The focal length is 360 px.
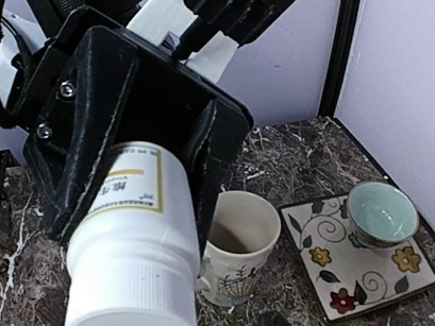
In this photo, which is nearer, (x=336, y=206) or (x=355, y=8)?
(x=336, y=206)

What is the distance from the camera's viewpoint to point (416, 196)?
24.68 inches

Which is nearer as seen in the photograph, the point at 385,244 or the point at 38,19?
the point at 38,19

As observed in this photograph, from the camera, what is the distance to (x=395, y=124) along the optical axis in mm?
656

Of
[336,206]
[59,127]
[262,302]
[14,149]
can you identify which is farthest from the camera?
[14,149]

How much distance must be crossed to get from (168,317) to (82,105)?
0.228 ft

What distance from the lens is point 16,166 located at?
65.3cm

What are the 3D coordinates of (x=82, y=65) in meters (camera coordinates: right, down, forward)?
(-0.046, -0.033, 0.115)

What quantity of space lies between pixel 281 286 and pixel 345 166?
304 millimetres

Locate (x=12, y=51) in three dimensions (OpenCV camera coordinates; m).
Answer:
(-0.146, -0.080, 0.223)

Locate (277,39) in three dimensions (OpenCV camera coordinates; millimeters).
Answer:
(126, -246, 700)

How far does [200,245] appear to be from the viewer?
108mm

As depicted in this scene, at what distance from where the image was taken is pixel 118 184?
8.8 cm

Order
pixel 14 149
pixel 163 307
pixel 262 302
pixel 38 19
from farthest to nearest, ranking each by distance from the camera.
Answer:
pixel 14 149, pixel 262 302, pixel 38 19, pixel 163 307

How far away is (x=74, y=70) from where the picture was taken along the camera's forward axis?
123mm

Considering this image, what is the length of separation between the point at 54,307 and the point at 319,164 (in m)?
0.52

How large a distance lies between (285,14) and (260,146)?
0.27 meters

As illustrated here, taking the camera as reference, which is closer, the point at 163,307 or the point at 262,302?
the point at 163,307

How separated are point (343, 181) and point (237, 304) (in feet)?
1.07

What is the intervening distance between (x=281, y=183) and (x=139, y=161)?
0.56 m

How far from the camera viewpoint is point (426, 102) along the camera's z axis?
1.873 ft

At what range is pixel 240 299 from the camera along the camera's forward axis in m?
0.44

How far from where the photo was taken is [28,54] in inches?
8.94
